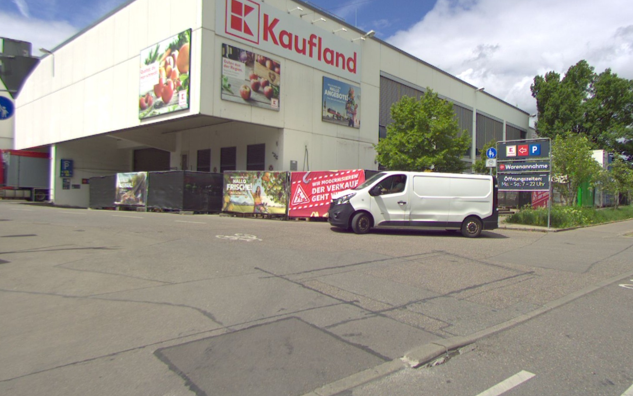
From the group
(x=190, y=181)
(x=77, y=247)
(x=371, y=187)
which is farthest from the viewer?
(x=190, y=181)

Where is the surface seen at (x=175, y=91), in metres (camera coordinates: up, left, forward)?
(4.88, 6.64, 20.90)

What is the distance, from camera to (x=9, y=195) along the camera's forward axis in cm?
3566

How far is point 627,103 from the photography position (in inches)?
1829

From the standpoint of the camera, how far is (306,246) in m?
9.98

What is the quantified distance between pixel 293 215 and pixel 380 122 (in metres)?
13.7

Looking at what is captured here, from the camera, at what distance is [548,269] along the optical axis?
8.18 meters

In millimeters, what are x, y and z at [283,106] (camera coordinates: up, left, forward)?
(4701, 1702, 23124)

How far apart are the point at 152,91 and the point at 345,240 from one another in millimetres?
15967

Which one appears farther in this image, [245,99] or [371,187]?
[245,99]

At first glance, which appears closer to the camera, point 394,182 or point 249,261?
point 249,261

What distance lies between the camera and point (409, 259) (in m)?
8.64

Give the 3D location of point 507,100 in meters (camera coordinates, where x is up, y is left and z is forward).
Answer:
(10.25, -20.93, 46.16)

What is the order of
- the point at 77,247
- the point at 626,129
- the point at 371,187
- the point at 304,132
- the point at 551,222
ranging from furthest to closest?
the point at 626,129
the point at 304,132
the point at 551,222
the point at 371,187
the point at 77,247

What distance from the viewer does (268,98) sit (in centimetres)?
2233

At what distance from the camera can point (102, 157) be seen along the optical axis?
36422 millimetres

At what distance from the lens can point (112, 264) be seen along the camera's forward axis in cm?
731

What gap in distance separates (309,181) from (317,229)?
15.7 feet

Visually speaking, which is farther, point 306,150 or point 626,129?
point 626,129

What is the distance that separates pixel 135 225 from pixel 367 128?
18398mm

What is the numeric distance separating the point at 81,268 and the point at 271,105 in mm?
16443

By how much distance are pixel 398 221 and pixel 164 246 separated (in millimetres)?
6737

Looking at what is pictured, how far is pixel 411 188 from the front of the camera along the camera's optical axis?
12922 millimetres
